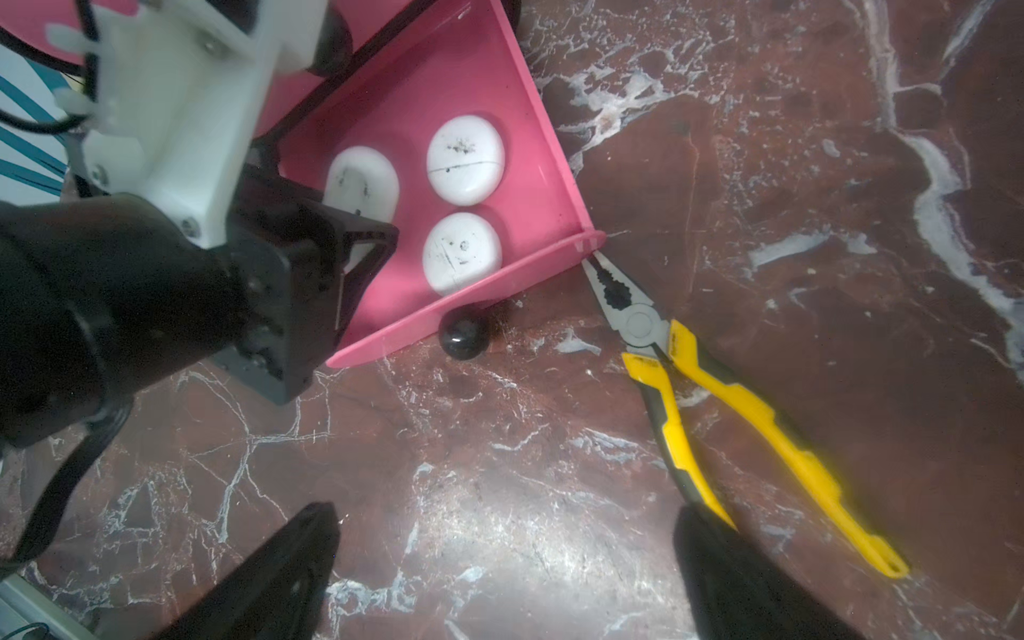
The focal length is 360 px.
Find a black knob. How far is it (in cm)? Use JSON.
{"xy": [464, 334], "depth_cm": 19.6}
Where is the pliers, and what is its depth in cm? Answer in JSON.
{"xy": [659, 341], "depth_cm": 18.0}
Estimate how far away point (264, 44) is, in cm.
10.6
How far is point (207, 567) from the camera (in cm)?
29.1
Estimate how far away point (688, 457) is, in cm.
17.0
